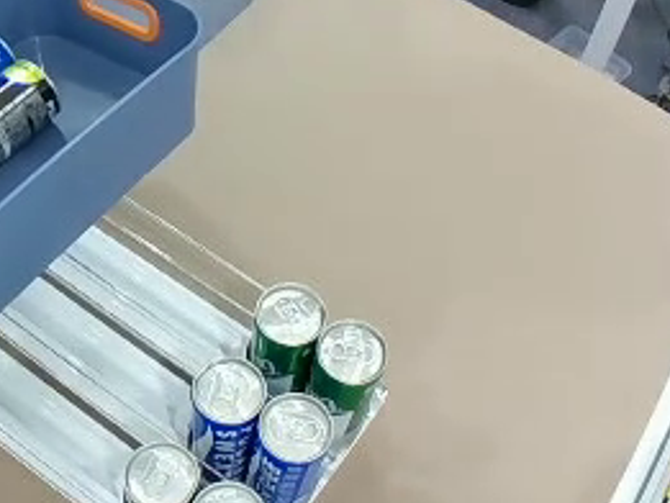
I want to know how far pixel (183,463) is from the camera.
Maybe 0.614m.

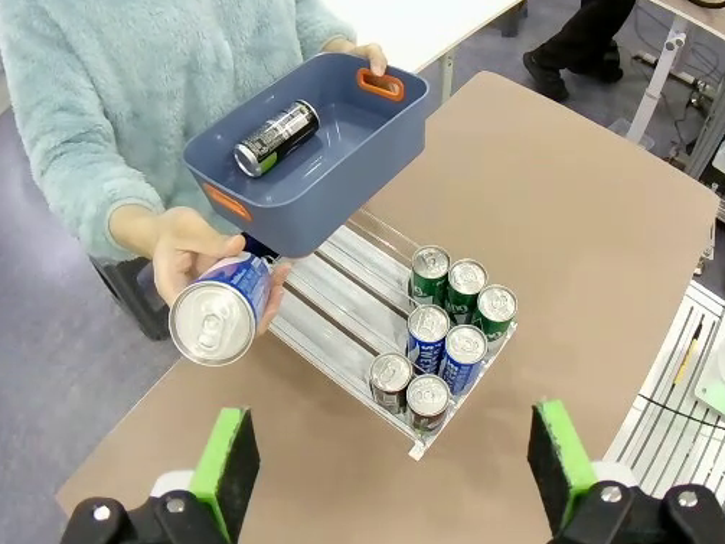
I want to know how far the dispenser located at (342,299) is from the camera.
Maybe 0.812m.

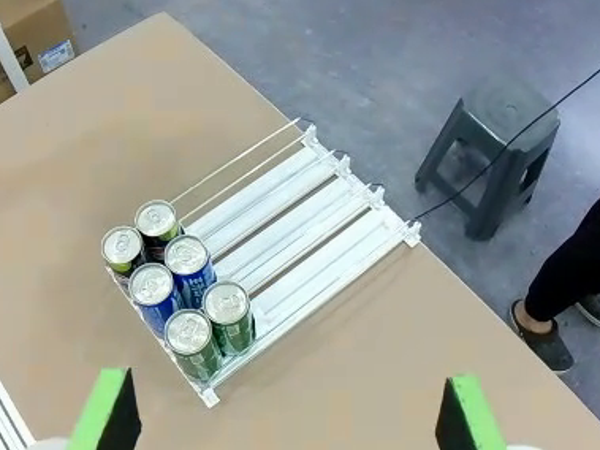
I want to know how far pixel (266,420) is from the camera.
Maybe 0.690m.

